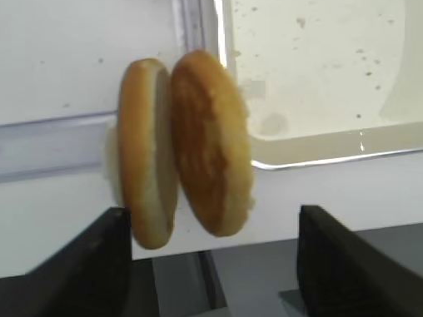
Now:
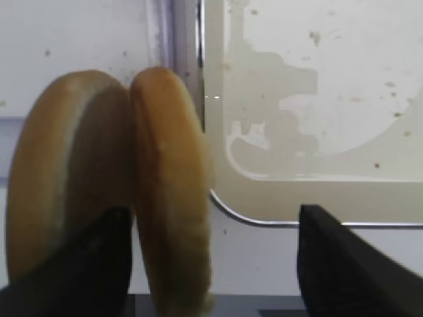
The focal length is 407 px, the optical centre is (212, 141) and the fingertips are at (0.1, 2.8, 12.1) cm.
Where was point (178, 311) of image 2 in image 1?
[231, 212]
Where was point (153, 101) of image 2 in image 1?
[199, 67]
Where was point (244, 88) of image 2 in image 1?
[252, 68]
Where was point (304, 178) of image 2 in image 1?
[303, 134]
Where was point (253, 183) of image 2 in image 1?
[267, 142]
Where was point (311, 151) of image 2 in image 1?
[307, 112]
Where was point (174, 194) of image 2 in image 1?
[227, 119]
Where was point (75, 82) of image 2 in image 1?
[145, 62]
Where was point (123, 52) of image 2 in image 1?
[158, 53]
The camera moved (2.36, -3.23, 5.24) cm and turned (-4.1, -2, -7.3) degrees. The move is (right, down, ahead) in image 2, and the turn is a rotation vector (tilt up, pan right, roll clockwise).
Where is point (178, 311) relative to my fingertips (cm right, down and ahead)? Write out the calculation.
In image 1: (231, 212)
Lens distortion: small
With the camera's turn undone = (231, 212) rotated by (4.1, 2, 7.3) degrees = (238, 185)
Parallax in y = 185 - 311 = -126 px
Pixels from centre = 185 - 141 = 44 px
Depth = (focal length · move down - pixels from centre · move ahead) / parallax = (407 · (-3.23) - 44 · 5.24) / (-126) = (-1314.61 - 230.56) / (-126) = -1545.17 / (-126) = 12.3 cm
Right of the camera = (x - centre x) · depth / focal length = (178 - 212) · 12.3 / 407 = -1.0 cm
Down from the camera = (y - centre y) · depth / focal length = (311 - 141) · 12.3 / 407 = 5.1 cm
Offset = (right, down, depth) - fingertips = (-1.0, 5.1, 12.3) - (0.1, 2.8, 12.1) = (-1.1, 2.3, 0.2) cm
If I closed now, would that point be between the fingertips? no
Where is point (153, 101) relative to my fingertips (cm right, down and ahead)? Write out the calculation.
In image 1: (199, 67)
Lens distortion: small
With the camera's turn undone = (199, 67) rotated by (4.1, 2, 7.3) degrees = (225, 36)
Parallax in x = 225 - 153 = 72 px
Pixels from centre = 225 - 212 = 13 px
Depth = (focal length · move right - pixels from centre · move ahead) / parallax = (407 · 2.36 - 13 · 5.24) / 72 = (960.52 - 68.12) / 72 = 892.4 / 72 = 12.4 cm
Right of the camera = (x - centre x) · depth / focal length = (153 - 212) · 12.4 / 407 = -1.8 cm
Down from the camera = (y - centre y) · depth / focal length = (101 - 141) · 12.4 / 407 = -1.2 cm
Offset = (right, down, depth) - fingertips = (-1.8, -1.2, 12.4) - (0.1, 2.8, 12.1) = (-1.9, -4.0, 0.3) cm
If I closed now, would that point be between the fingertips? no
